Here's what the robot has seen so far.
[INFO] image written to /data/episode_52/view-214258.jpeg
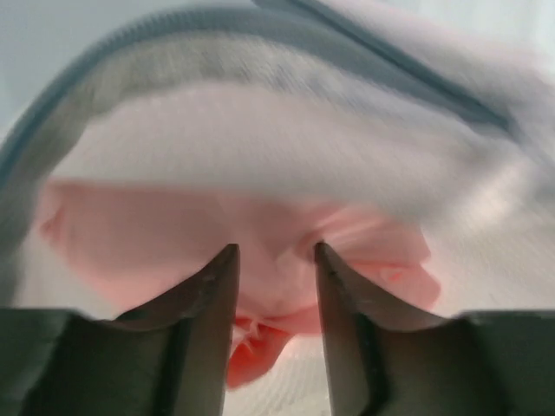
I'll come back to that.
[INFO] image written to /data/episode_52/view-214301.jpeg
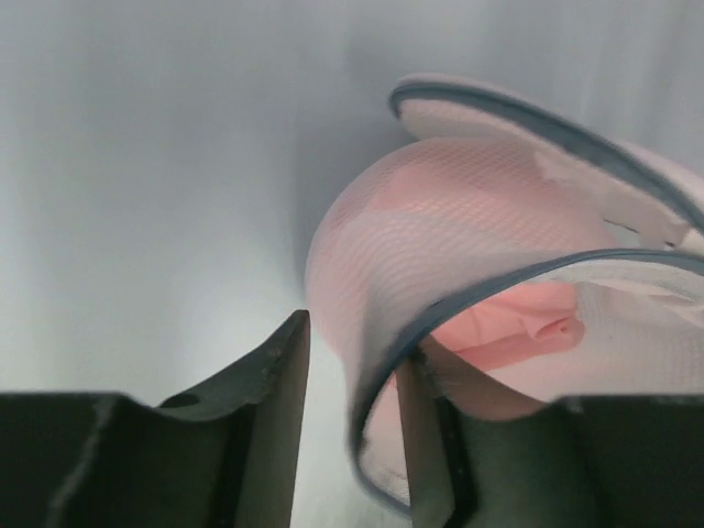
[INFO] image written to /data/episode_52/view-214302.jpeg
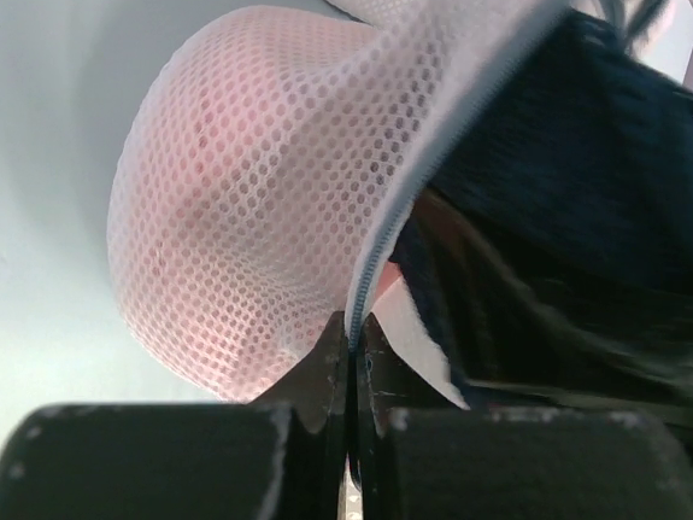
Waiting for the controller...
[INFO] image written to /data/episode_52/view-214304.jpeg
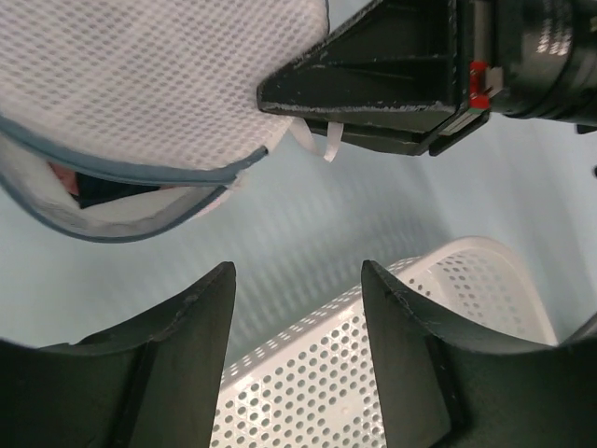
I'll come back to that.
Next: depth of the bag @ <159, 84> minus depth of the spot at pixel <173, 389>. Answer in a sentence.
The bag @ <159, 84> is 65 mm farther back.
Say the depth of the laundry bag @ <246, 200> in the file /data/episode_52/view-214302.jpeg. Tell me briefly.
Estimated at 138 mm.
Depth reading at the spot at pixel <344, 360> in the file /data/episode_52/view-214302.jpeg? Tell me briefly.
101 mm or so.
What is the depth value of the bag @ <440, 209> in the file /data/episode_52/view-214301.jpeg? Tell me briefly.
Somewhere near 169 mm.
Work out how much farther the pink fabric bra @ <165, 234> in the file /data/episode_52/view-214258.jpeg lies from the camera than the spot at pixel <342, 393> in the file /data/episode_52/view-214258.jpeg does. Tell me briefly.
79 mm behind.
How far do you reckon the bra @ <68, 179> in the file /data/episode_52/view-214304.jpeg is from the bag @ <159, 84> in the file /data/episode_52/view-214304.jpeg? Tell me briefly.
roughly 54 mm
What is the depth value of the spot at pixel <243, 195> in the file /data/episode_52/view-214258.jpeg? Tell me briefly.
178 mm or so.
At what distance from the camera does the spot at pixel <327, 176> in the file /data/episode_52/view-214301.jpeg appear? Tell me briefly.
Close to 239 mm.
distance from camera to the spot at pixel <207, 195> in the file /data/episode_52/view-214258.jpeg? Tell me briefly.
Estimated at 171 mm.
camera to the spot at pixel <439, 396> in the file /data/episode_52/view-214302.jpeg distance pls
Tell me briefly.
81 mm.
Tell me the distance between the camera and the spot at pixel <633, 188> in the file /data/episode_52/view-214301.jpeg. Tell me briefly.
Estimated at 170 mm.
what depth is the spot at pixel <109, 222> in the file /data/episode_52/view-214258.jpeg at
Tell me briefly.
156 mm, roughly.
